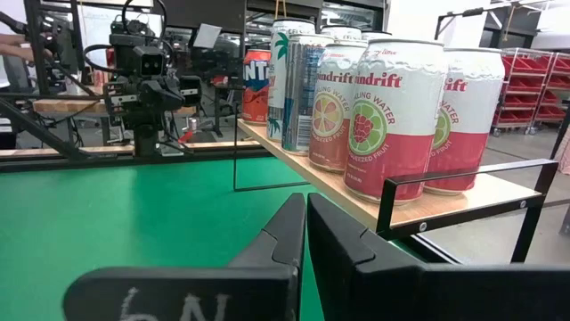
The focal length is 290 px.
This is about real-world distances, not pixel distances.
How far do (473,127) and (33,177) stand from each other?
0.732 metres

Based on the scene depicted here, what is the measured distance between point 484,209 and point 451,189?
0.118 feet

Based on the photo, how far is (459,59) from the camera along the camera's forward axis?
10.30 inches

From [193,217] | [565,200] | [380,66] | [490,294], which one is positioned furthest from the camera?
[565,200]

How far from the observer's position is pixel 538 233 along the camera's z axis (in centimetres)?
198.7

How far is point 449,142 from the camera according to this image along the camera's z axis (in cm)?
27.9

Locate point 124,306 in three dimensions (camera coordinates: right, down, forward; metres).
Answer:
(-0.019, 0.018, 0.034)

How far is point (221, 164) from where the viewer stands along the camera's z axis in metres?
0.692

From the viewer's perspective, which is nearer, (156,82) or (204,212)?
(204,212)

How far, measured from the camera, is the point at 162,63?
0.518 meters

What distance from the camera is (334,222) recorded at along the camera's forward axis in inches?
3.15

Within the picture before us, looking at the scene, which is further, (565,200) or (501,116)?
(501,116)

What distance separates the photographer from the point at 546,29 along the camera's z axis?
4210mm

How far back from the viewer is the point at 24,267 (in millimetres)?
335

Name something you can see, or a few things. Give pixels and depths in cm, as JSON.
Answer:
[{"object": "Spindrift cans", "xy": [392, 117], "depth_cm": 24.3}]

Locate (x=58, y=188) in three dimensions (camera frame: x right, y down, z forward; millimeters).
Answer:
(-416, 55, 527)

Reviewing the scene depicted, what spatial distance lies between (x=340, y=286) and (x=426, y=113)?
8.42 inches

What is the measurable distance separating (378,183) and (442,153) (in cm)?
8.4
